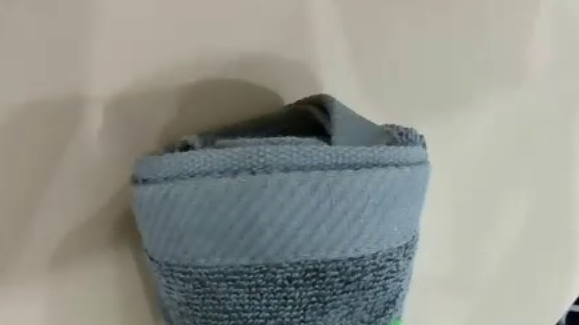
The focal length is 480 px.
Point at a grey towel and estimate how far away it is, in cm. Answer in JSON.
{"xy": [278, 219], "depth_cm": 10.5}
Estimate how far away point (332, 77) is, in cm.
20.0
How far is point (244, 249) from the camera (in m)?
0.107
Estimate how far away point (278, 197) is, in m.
0.104
